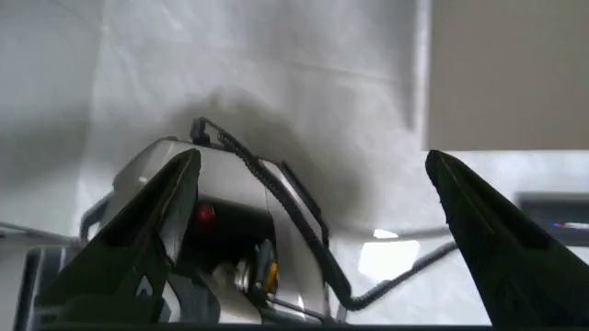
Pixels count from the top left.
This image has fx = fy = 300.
Question: Judging by depth only, is the point at (309, 209) nearer to the viewer than the point at (334, 31)? (yes/no)
Answer: Yes.

Question: Judging by depth only, is the point at (146, 103) nearer to the viewer than the point at (434, 283)? (yes/no)
Answer: No.

Question: Give me the depth of the point at (292, 81). (in metres) Tell me briefly.
Answer: Looks like 0.792 m.

Question: Depth estimate for the point at (21, 90), please. (in metres) Answer in a sentence.
Answer: The point at (21, 90) sits about 0.689 m away.

Question: Where along the depth axis is the point at (376, 137), counting from the camera? (in metres) Answer in a sentence.
Answer: It's 0.764 m away.

